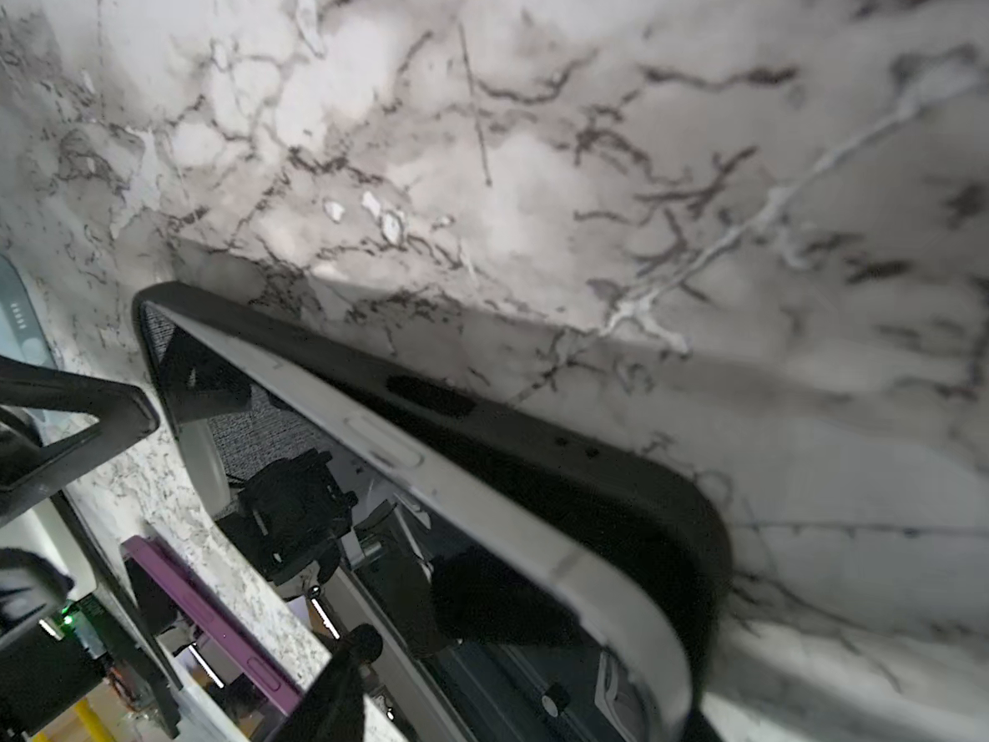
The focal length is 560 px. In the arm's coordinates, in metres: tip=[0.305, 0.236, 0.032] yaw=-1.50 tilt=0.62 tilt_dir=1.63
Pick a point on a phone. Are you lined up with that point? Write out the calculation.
Phone: at (500, 668)
Going straight down, the gripper lands at: (514, 653)
Gap right in the image ≈ -0.002 m
Gap up in the image ≈ -0.006 m
Image right, in the arm's axes = (cos(yaw), sin(yaw)) = (cos(-1.50), sin(-1.50)) = (0.071, -0.997)
Image up, in the arm's axes = (-sin(yaw), cos(yaw)) = (0.997, 0.071)
Move = gap right * image right + gap up * image up = -0.002 * (0.071, -0.997) + (-0.006) * (0.997, 0.071) = (-0.006, 0.002) m
Goal = tip + move = (0.305, 0.236) + (-0.006, 0.002) = (0.299, 0.238) m
Length of the move = sqrt((-0.006)^2 + 0.002^2) = 0.006 m
Lined up (within 0.02 m)? 0.006 < 0.02, so yes
